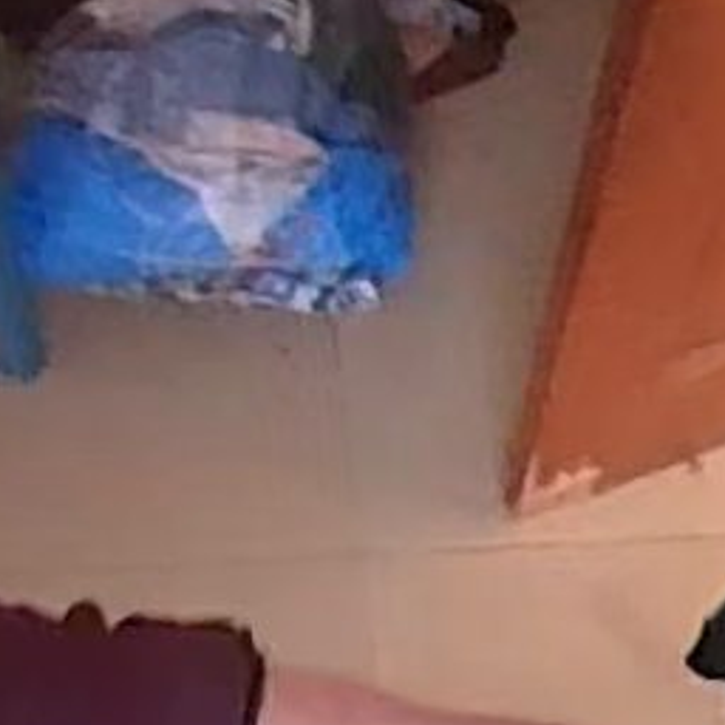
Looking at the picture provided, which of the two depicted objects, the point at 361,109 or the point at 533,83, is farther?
the point at 533,83

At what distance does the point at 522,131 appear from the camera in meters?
2.317

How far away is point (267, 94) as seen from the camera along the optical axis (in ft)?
5.843

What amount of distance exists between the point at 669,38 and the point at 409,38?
29.72 inches

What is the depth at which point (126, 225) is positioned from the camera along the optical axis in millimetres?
1758

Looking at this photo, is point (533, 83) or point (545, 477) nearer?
point (545, 477)

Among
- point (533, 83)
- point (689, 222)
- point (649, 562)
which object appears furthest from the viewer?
point (533, 83)

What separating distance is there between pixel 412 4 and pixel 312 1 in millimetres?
425

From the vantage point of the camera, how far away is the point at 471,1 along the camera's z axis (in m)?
2.190

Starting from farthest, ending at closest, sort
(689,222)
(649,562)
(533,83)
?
(533,83) → (649,562) → (689,222)

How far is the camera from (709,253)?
168.5 cm

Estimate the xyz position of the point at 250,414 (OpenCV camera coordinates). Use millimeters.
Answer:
(-117, 55, 1866)

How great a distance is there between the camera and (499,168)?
7.587ft

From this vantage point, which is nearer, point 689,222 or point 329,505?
point 689,222

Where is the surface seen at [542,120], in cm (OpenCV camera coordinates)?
(22.8, -30.7, 231.7)

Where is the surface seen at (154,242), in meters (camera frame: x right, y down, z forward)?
(-0.206, -0.118, 1.774)

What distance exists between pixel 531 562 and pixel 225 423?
0.347 m

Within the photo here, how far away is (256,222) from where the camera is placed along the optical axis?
5.922 ft

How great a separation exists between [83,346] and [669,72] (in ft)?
2.190

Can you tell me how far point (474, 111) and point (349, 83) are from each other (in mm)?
497

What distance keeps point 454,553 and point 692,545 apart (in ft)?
0.791

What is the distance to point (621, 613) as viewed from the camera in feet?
6.008

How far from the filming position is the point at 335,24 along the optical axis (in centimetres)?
185.6
